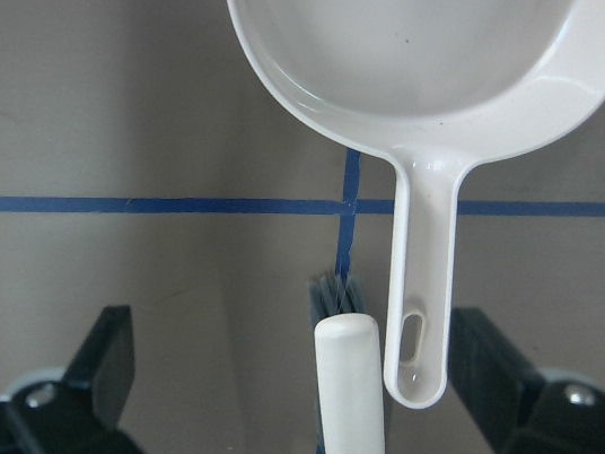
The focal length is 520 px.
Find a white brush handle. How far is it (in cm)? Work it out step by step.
Position in the image: (345, 338)
Edges: (319, 394), (381, 389)
Size in pixels = √((381 - 319)² + (394 - 389)²) = 62 px
Physical size ≈ 3.7 cm
Depth = focal length · physical size / size in pixels = 520 · 3.7 / 62 = 31.0 cm
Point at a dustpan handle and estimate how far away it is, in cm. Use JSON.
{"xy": [428, 180], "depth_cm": 29.0}
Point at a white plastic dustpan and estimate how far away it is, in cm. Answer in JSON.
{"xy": [440, 50], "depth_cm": 32.7}
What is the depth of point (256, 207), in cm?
33.8
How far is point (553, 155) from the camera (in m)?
0.349
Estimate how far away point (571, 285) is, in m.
0.370
